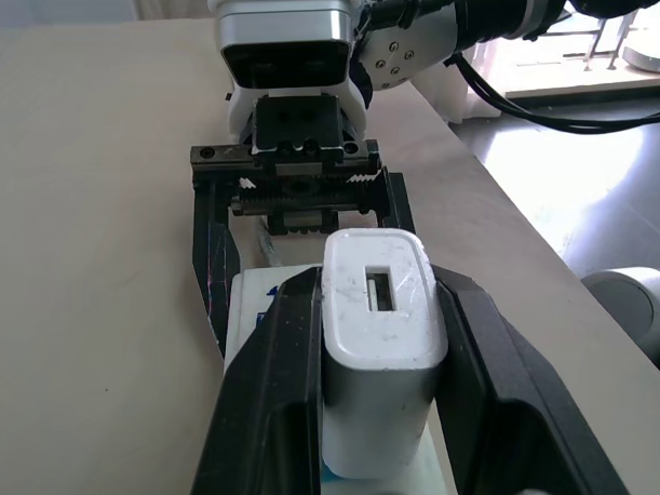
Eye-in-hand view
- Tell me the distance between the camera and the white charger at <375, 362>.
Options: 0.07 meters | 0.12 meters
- 0.07 meters
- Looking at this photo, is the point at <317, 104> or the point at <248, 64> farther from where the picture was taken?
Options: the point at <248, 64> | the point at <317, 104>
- the point at <317, 104>
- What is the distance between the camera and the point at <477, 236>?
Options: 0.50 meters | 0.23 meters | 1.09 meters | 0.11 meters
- 0.23 meters
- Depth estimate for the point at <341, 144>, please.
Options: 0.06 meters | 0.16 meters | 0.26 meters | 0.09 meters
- 0.16 meters
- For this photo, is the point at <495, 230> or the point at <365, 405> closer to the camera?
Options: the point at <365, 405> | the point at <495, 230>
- the point at <365, 405>
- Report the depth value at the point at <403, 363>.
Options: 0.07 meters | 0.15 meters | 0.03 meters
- 0.07 meters
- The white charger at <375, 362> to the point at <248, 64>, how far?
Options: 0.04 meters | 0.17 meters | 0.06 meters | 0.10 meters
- 0.10 meters
